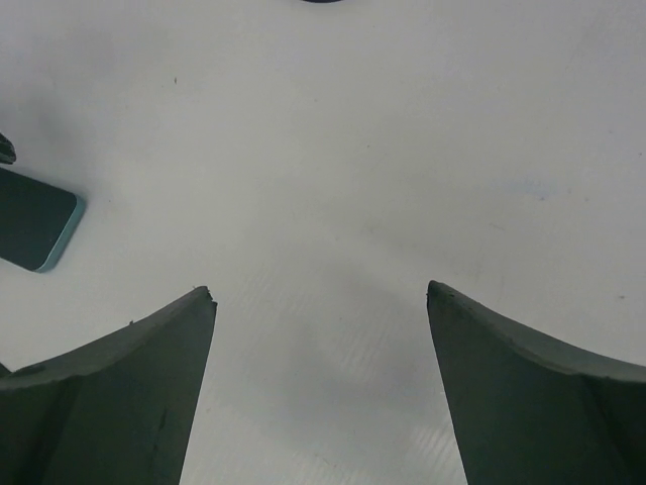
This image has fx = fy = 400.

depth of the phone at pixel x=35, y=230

Its depth is about 32.1 cm.

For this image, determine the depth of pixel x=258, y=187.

30.7 cm from the camera.

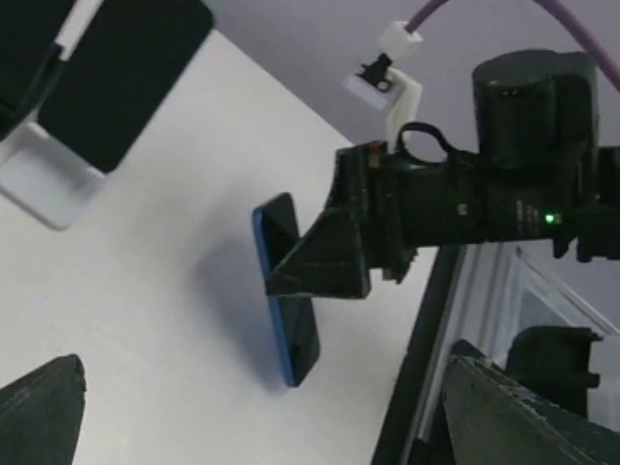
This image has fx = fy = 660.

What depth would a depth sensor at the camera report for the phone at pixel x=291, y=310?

Approximately 50.7 cm.

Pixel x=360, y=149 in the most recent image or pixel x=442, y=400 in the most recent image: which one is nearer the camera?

I'd say pixel x=360, y=149 in the most recent image.

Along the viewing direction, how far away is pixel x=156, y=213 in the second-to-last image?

Pixel x=156, y=213 in the second-to-last image sits about 31.6 cm away.

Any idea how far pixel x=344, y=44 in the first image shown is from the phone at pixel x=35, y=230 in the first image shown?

That's roughly 30.0 cm.

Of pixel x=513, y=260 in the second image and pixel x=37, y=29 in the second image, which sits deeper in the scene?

I'd go with pixel x=513, y=260 in the second image.

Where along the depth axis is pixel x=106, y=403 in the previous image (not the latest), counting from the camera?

It's about 7.6 cm away.

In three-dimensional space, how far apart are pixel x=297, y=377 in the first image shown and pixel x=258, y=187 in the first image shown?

Straight line: 14.4 cm.

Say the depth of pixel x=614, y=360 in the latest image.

Pixel x=614, y=360 in the latest image sits about 50.9 cm away.

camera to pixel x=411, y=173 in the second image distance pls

The camera is 45.0 cm from pixel x=411, y=173 in the second image.

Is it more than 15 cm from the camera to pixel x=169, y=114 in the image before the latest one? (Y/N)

Y

